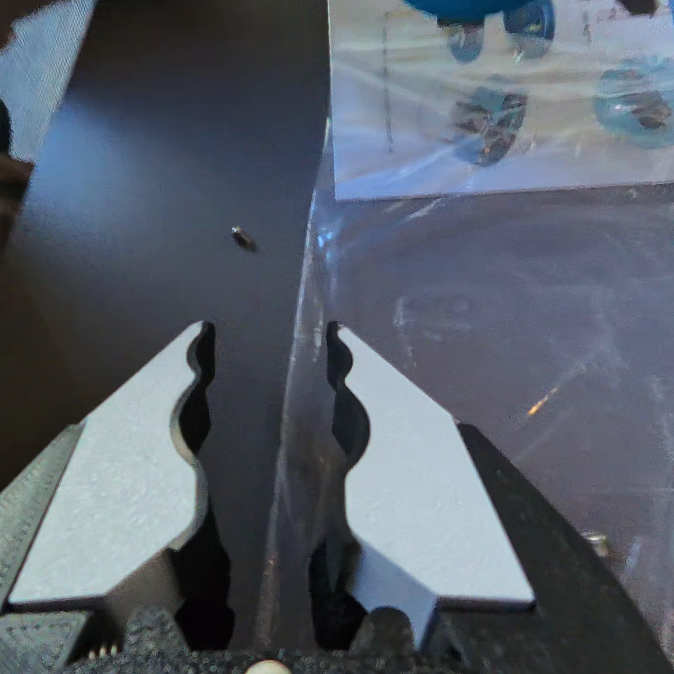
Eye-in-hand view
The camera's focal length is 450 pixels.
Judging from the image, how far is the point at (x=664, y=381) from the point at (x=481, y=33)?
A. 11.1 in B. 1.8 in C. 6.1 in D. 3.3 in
C

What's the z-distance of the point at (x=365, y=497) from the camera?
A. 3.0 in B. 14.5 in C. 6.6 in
A

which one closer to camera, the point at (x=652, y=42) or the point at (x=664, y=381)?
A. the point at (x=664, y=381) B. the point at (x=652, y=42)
A

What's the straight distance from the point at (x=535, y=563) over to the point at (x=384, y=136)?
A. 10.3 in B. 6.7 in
B

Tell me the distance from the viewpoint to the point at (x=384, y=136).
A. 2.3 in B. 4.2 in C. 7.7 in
C

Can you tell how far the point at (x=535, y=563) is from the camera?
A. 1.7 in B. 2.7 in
B

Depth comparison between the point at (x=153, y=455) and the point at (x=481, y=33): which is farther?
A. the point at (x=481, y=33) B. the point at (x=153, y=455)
A

